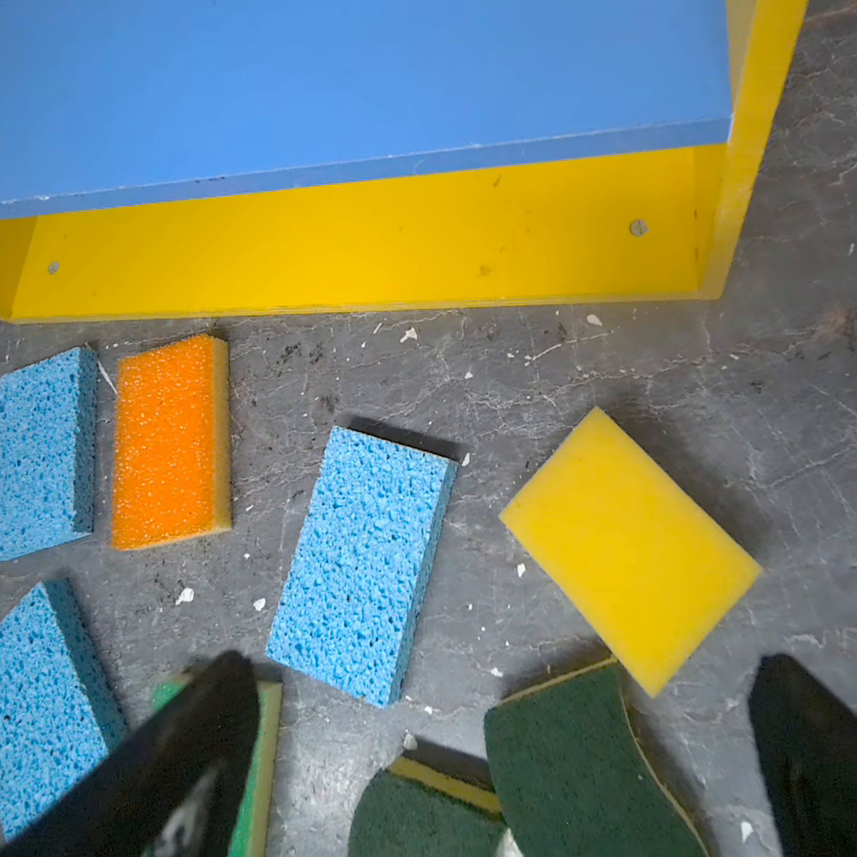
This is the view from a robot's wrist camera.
[request] Would packing the light blue sponge @ x=366, y=546 away shrink the tally of items right of the gripper in the camera's view?
Options: yes | no
[reply] no
[request] If this image were projected onto a see-through screen, is the scourer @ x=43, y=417 on the left or right for viewers on the projector's side?
Options: right | left
[reply] left
[request] If you stood facing the lens, would the light blue sponge @ x=366, y=546 be on your right compared to the scourer?
Options: yes | no
[reply] no
[request] If the camera's view of one object were obstructed by the other after lining them up, which would be doing the obstructing, the thick yellow sponge @ x=621, y=538 or the scourer?
Options: the thick yellow sponge | the scourer
[reply] the thick yellow sponge
[request] If this photo were printed as a transparency, would the thick yellow sponge @ x=621, y=538 appear on the left or right when viewed face-up?
Options: left | right
[reply] right
